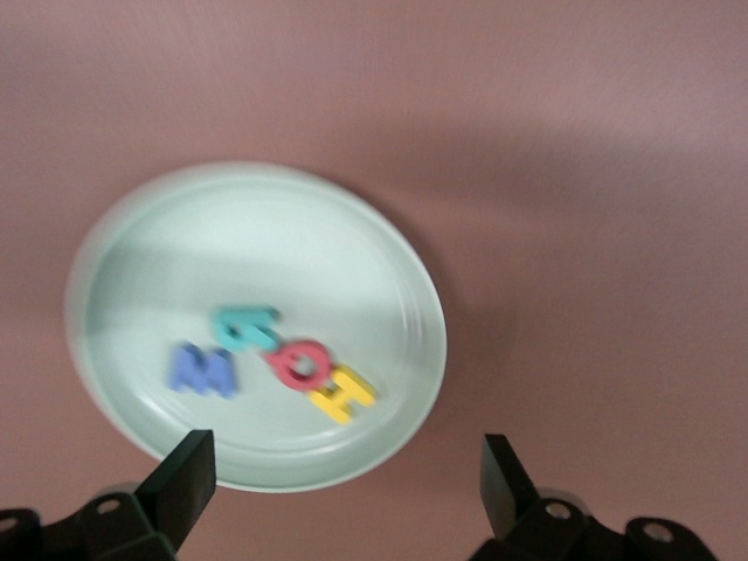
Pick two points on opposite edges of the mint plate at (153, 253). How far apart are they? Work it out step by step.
True size ≈ 21.4 cm
Edge pixels: (78, 251), (435, 401)
Size in pixels = √((435 - 78)² + (401 - 251)²) = 387 px
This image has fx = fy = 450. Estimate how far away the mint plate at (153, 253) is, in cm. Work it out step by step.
Distance = focal length · true size / size in pixels = 450 · 21.4 / 387 = 24.9 cm
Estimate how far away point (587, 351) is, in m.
0.283
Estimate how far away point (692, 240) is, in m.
0.257
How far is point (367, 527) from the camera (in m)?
0.338
